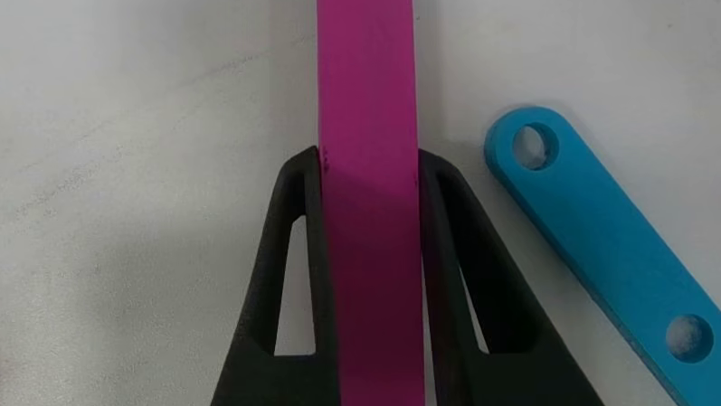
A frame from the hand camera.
**Question:** From where this photo was taken, how far away is the spot at pixel (70, 29) (cm)? No need to be exact.
**Answer:** About 11cm.

**Question:** How far back from the lens is the spot at pixel (43, 187) (cm)? No need to be exact.
**Answer:** About 11cm.

**Question:** How far away does the spot at pixel (80, 18) sit from the point where this was shot (cm)? No need to be exact.
**Answer:** About 11cm.

**Question:** I'd like the distance from the camera to the spot at pixel (657, 344). Report lengths in cm. No need to be exact.
**Answer:** About 11cm.

**Question:** Checking: how far is the spot at pixel (595, 287) from my camera right now (cm)? No need to be exact.
**Answer:** About 11cm.

**Question:** The spot at pixel (70, 29) is how far from the spot at pixel (657, 344) (cm)? No need to be exact.
**Answer:** About 13cm.

